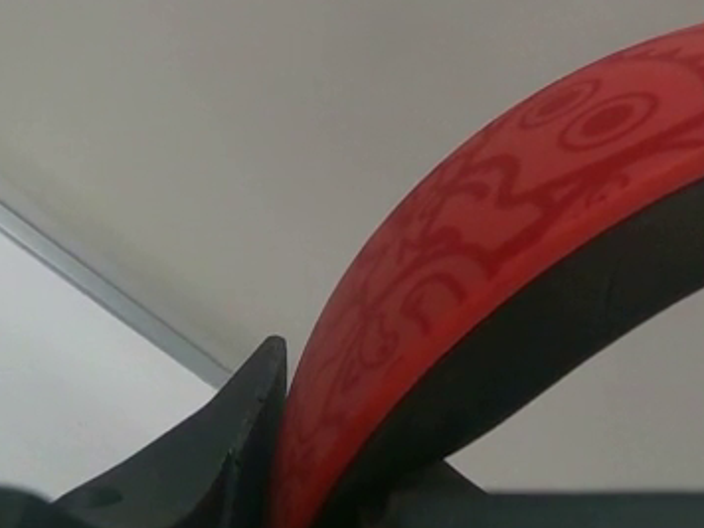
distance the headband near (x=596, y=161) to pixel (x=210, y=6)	0.50 metres
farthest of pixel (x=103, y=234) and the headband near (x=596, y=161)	pixel (x=103, y=234)
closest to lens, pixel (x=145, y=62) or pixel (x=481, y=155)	pixel (x=481, y=155)
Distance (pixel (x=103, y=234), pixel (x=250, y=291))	0.14 metres
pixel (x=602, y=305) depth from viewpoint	0.07 metres
